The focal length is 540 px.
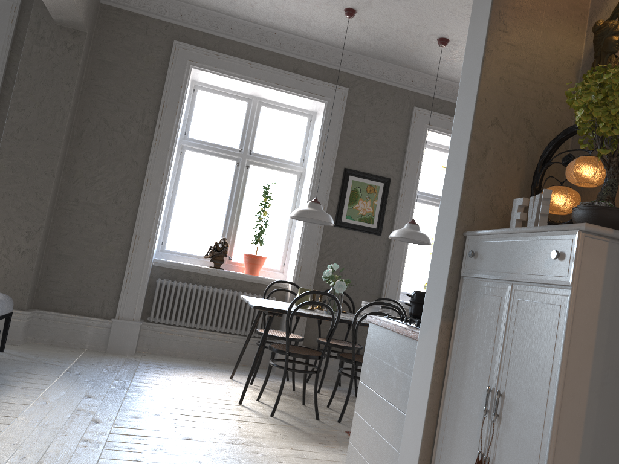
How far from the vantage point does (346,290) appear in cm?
548

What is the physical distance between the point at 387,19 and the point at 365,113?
116 centimetres

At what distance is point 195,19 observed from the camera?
16.9 ft

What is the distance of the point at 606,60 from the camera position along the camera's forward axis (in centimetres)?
211

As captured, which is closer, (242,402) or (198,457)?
(198,457)

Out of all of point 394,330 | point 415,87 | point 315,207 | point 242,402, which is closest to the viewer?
point 394,330

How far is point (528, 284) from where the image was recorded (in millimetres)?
1663

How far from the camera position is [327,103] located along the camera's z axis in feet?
18.0

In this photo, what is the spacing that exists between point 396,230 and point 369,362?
1941 millimetres

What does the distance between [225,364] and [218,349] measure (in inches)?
6.3

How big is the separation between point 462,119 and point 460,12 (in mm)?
2510

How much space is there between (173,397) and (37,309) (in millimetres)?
1834

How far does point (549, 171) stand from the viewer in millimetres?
2216

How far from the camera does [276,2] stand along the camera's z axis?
4680 mm

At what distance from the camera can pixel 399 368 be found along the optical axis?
2.47m

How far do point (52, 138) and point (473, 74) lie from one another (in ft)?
12.7

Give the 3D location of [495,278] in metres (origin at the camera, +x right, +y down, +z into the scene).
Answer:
(0.56, 0.16, 1.83)

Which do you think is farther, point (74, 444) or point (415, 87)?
point (415, 87)

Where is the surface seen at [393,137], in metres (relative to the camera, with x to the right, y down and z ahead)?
(0.64, -1.00, 5.68)

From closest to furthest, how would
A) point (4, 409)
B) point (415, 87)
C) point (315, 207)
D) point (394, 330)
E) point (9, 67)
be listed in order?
point (394, 330) → point (4, 409) → point (315, 207) → point (9, 67) → point (415, 87)

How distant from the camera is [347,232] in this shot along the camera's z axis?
18.1 ft

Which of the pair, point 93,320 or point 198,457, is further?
point 93,320

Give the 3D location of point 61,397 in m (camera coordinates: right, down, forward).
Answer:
(-1.68, 1.03, 3.32)
